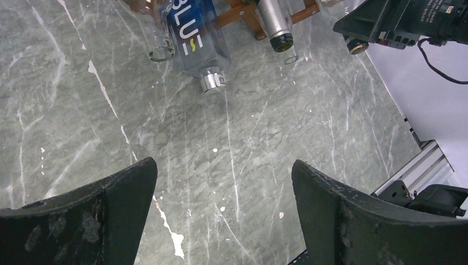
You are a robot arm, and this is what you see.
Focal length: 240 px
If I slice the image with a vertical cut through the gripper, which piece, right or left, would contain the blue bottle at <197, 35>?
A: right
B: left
B
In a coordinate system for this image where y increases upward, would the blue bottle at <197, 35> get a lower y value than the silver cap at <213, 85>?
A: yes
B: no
B
